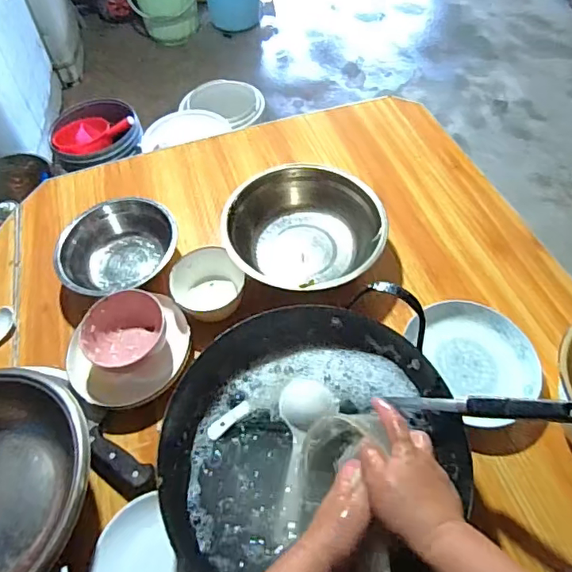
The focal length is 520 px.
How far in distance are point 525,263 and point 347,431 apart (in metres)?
0.438

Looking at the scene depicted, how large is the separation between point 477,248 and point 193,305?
0.484m

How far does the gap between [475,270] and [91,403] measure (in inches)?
24.17

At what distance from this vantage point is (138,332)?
76.8 cm

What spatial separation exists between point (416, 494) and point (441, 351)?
27.7 cm

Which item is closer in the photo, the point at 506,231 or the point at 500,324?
the point at 500,324

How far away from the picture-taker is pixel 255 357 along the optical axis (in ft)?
2.334

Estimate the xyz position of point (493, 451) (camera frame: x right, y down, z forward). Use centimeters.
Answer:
(25.6, 19.7, 68.7)

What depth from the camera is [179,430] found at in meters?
0.618

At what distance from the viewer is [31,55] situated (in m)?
1.871

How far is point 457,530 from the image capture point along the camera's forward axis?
486 millimetres

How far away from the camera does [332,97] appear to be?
2.206m

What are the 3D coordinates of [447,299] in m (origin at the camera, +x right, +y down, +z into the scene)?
(0.248, 0.013, 0.815)

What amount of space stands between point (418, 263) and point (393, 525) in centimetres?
44.6

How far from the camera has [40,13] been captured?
1.982 metres

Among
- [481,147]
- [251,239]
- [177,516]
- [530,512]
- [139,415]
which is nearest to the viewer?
[177,516]

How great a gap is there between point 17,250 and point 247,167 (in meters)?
0.444

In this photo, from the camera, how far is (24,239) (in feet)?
2.953

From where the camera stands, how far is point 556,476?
680 millimetres

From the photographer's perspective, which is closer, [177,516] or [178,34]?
[177,516]

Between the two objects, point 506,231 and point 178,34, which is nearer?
point 506,231

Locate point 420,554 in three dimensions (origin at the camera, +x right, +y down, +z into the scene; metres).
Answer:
(0.112, 0.219, 0.478)

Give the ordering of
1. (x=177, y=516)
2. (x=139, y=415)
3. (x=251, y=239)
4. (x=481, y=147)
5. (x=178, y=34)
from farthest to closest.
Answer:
(x=178, y=34) → (x=481, y=147) → (x=251, y=239) → (x=139, y=415) → (x=177, y=516)
